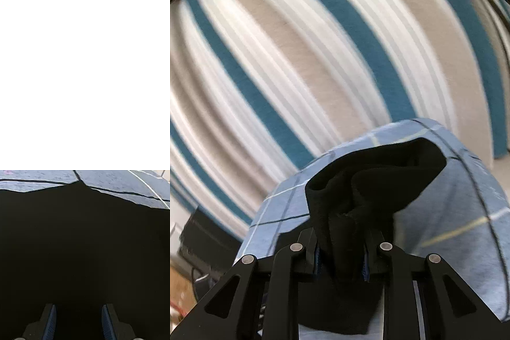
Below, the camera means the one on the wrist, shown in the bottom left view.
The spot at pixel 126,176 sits 36 centimeters from the camera.
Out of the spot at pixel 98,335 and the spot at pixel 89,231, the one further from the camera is the spot at pixel 89,231.
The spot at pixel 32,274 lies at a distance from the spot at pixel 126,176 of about 32 centimeters.
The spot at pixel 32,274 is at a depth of 14 centimeters.
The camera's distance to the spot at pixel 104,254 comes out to 17 centimeters.
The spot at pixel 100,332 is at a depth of 12 centimeters.
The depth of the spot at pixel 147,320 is 13 centimeters.
